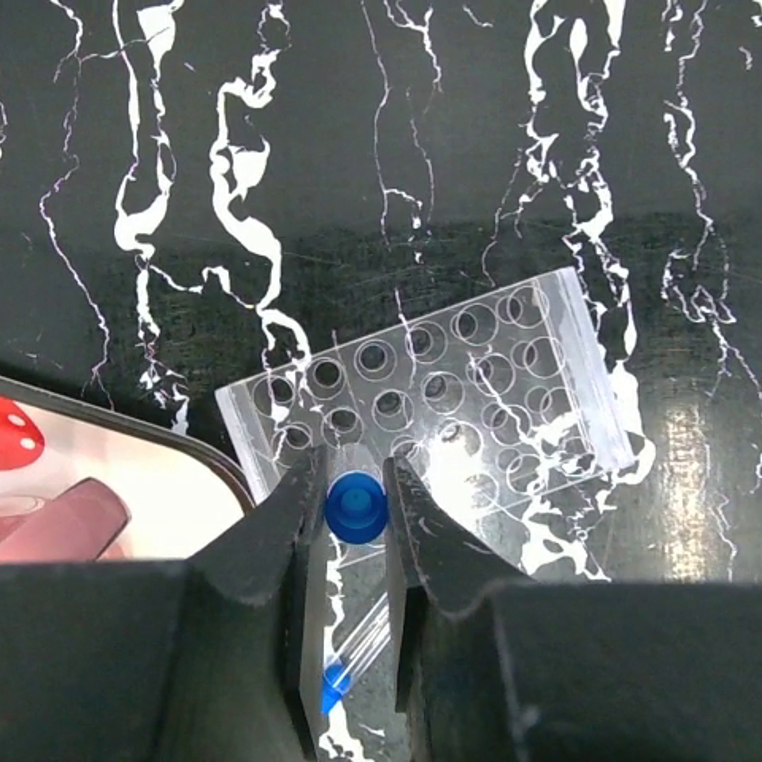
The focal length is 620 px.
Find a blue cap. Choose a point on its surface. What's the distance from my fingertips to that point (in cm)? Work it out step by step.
Where the fingertips would meet: pixel (362, 467), depth ≈ 14.9 cm
Blue cap: pixel (356, 500), depth ≈ 13.5 cm
Ahead = object depth − fingertip depth = 13.5 − 14.9 = -1.4 cm
Right of the fingertips ≈ -0.1 cm
Down from the fingertips ≈ 0.6 cm
Distance = √(ahead² + right² + down²) = √((-1.4)² + (-0.1)² + 0.6²) = 1.5 cm
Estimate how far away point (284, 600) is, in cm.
7.0
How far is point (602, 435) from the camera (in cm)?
23.5
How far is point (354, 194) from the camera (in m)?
0.24
